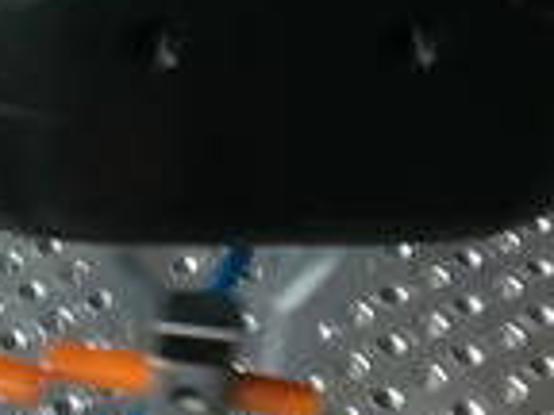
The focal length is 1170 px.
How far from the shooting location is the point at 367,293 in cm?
33.3

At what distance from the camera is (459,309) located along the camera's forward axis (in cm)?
33.5

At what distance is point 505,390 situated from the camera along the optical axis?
313 millimetres

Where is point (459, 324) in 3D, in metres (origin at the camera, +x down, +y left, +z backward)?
(0.032, -0.049, -0.327)

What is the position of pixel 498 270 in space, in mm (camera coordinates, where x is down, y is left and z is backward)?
(19, -63, -346)

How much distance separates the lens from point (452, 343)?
320mm

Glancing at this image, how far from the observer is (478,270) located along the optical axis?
1.132 feet

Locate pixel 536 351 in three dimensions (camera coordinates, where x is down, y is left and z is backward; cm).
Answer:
(3.9, -6.9, -32.2)

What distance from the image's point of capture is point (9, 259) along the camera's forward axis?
331 mm

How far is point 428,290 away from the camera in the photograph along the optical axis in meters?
0.337

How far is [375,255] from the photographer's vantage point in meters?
0.345

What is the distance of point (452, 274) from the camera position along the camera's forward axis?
1.125ft
